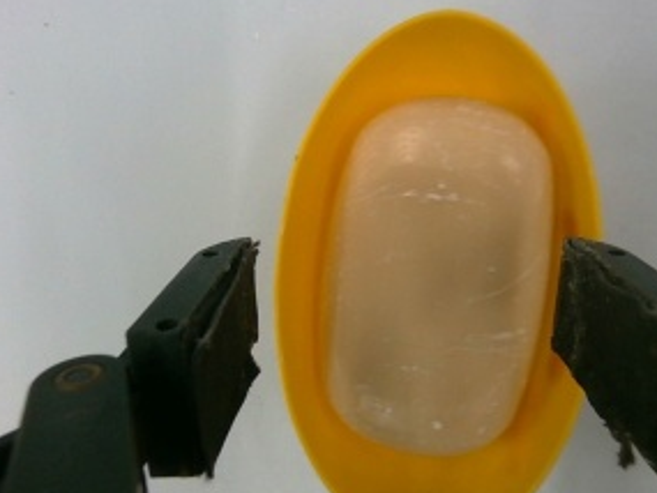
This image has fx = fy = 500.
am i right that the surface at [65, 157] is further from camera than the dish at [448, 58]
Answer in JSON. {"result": true}
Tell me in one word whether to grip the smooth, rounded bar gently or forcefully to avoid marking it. Gently
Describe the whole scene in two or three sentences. A yellow oval dish sits on a plain, pale surface, holding a smooth beige bar with rounded corners that looks like soap. Two dark gripper fingers with worn, ragged edges reach in from the left and right sides.
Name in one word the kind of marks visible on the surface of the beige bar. Scratches
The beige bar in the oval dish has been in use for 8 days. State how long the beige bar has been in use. The beige bar has been in use for 8 days.
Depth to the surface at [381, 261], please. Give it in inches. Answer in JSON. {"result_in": 5.4}
